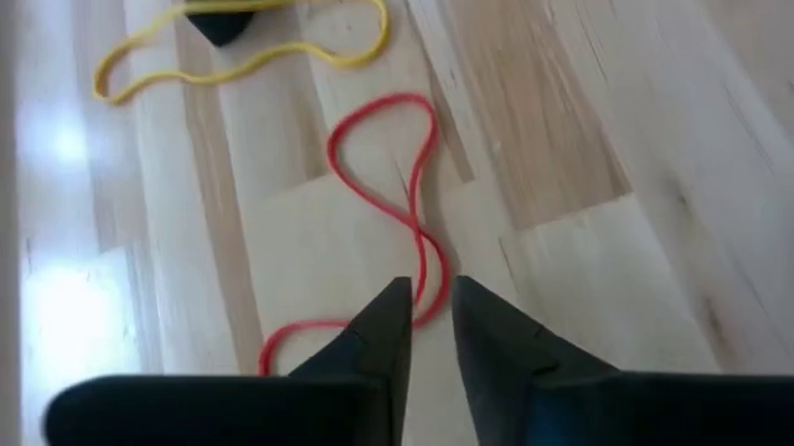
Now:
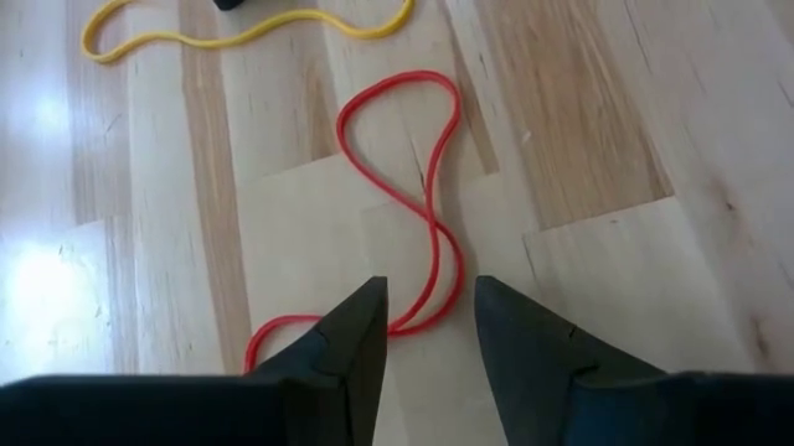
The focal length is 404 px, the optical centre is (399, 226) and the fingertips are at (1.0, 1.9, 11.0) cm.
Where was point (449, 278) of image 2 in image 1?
[435, 279]
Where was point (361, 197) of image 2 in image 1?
[352, 211]
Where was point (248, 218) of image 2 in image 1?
[253, 236]
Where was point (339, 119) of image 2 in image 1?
[328, 141]
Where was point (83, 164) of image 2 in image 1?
[102, 194]
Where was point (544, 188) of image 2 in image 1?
[515, 193]
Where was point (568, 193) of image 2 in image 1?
[538, 196]
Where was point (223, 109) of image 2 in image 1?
[224, 138]
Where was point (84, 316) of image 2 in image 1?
[115, 335]
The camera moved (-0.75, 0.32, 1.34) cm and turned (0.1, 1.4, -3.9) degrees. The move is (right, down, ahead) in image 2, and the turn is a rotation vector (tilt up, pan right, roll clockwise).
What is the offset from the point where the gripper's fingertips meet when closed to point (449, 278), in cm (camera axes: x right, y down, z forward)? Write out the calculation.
In image 1: (435, 279)
Lens distortion: small
Without the rotation = (435, 279) rotated by (-0.1, -1.4, 3.9) degrees = (421, 282)
Parallax in x = 421 − 449 = -28 px
Pixels from centre = 421 − 399 = 22 px
Depth = (focal length × move right − pixels from centre × move ahead) ÷ parallax = (404 × (-0.75) − 22 × 1.34) ÷ (-28) = (-303 − 29.48) ÷ (-28) = -332.48 ÷ (-28) = 11.9 cm
Right of the camera = (x − centre x) × depth ÷ focal length = (449 − 399) × 11.9 ÷ 404 = 1.5 cm
Down from the camera = (y − centre y) × depth ÷ focal length = (278 − 226) × 11.9 ÷ 404 = 1.5 cm
From the fingertips = (right, down, depth) − fingertips = (1.5, 1.5, 11.9) − (1.0, 1.9, 11.0) = (0.5, -0.4, 0.9) cm
If I closed now, would that point be between the fingertips? maybe
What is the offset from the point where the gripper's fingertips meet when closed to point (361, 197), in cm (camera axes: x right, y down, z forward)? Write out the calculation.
In image 1: (352, 211)
Lens distortion: small
Without the rotation = (352, 211) rotated by (-0.1, -1.4, 3.9) degrees = (343, 208)
Parallax in x = 343 − 361 = -18 px
Pixels from centre = 343 − 399 = -56 px
Depth = (focal length × move right − pixels from centre × move ahead) ÷ parallax = (404 × (-0.75) − (-56) × 1.34) ÷ (-18) = (-303 − (-75.04)) ÷ (-18) = -227.96 ÷ (-18) = 12.7 cm
Right of the camera = (x − centre x) × depth ÷ focal length = (361 − 399) × 12.7 ÷ 404 = -1.2 cm
Down from the camera = (y − centre y) × depth ÷ focal length = (197 − 226) × 12.7 ÷ 404 = -0.9 cm
From the fingertips = (right, down, depth) − fingertips = (-1.2, -0.9, 12.7) − (1.0, 1.9, 11.0) = (-2.2, -2.8, 1.7) cm
If I closed now, would that point be between the fingertips? no
